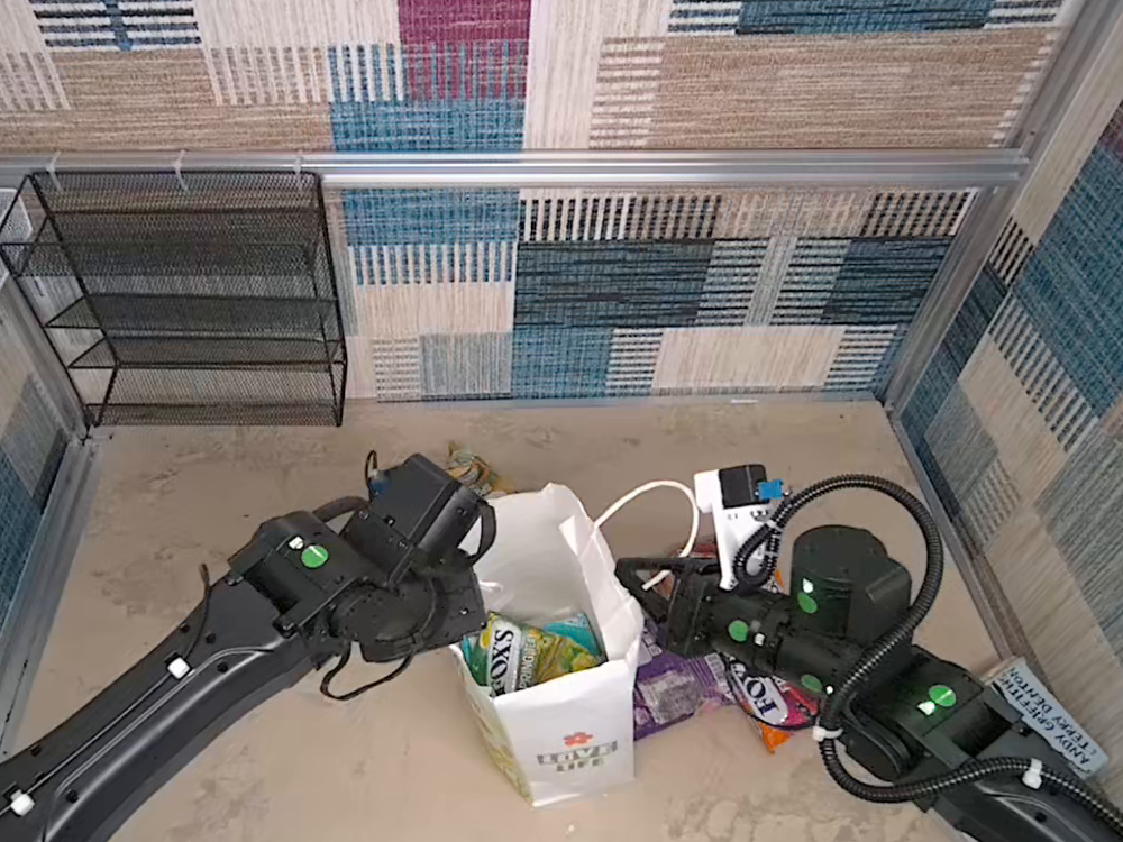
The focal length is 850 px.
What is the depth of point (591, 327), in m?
1.196
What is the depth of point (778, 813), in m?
0.870
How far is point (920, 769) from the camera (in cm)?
52.6
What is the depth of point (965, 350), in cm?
112.6
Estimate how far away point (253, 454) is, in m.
1.187
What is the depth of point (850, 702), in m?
0.552
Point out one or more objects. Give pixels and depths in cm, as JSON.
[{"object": "black wire shelf rack", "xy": [191, 296], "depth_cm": 113.5}]
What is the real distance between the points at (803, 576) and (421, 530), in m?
0.249
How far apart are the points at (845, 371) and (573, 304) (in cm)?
43.4
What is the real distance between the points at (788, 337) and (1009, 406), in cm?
29.2
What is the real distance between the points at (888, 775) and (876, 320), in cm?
84.2
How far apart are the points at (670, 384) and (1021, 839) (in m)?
0.866
